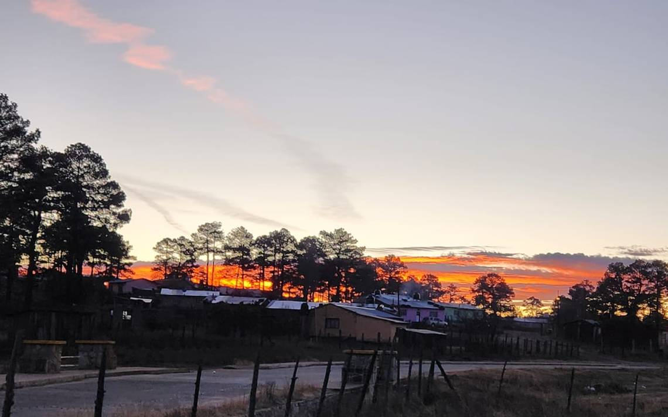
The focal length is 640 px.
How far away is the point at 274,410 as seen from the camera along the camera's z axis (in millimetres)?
16359

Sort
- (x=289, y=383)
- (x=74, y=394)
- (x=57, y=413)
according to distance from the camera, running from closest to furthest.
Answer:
(x=57, y=413) < (x=74, y=394) < (x=289, y=383)

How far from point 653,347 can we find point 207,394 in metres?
71.8

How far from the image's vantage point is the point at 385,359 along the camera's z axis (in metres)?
23.8

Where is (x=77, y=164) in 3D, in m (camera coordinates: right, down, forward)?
(-21.01, -3.58, 52.72)

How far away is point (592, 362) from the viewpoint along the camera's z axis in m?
58.6

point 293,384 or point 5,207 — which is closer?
point 293,384

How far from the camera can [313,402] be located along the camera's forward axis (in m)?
18.2

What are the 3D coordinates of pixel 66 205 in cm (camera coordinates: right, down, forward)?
(-2090, -25, 5025)

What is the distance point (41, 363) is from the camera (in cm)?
2370

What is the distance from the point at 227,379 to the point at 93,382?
17.5ft

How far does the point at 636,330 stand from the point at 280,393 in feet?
236

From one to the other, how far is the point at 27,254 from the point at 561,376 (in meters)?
35.8

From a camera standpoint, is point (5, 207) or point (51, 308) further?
point (5, 207)

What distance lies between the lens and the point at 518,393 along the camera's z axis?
2808 cm

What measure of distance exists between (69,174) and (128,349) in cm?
2362

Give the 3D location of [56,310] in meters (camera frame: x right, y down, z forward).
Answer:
(-13.77, 5.08, 31.92)

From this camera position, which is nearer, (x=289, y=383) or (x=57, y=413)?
(x=57, y=413)

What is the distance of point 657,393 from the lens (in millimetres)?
34375

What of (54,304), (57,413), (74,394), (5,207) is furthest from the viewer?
(54,304)

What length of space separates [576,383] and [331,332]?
26.2 m

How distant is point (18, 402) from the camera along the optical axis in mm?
16328

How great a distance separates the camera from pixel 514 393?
91.1ft
